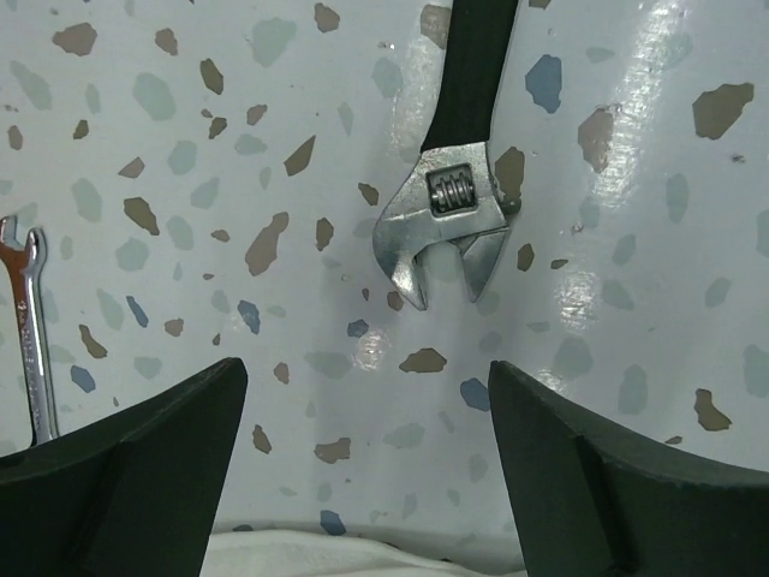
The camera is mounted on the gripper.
Determine the left-right offset of the black handle at (x=482, y=23) from the fingertips. Answer in m. 0.039 m right
Left or right of the claw is the silver wrench at (x=25, y=261)? left
The white cloth at (x=257, y=553) - right of the hand or not? Write 1 for yes and 0 for no. 0
Advance the TCP 0.1 m along its approach direction: would it remain short of the silver wrench at (x=25, y=261)? Write 1 for yes and 0 for no. 0
